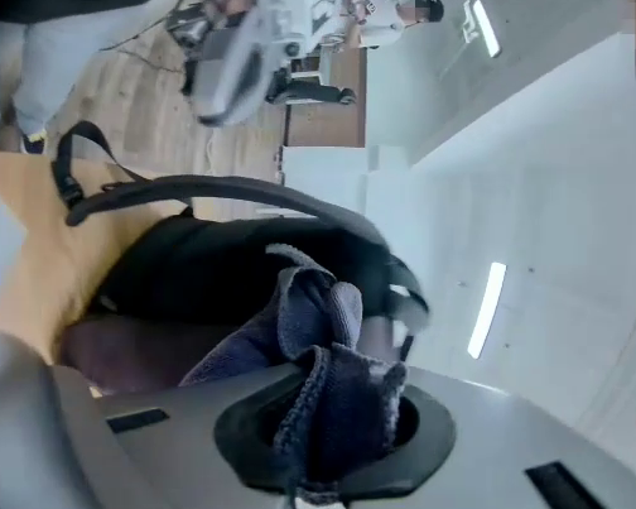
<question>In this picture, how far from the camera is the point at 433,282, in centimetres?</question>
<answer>302.3 centimetres</answer>
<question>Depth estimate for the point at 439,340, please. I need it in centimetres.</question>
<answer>303.5 centimetres</answer>
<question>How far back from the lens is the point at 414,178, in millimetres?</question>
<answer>2777 millimetres</answer>
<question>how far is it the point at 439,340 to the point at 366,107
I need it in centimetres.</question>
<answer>442.4 centimetres</answer>
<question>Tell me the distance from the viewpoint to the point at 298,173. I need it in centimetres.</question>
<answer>305.9 centimetres</answer>
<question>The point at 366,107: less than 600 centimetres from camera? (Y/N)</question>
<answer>Y</answer>
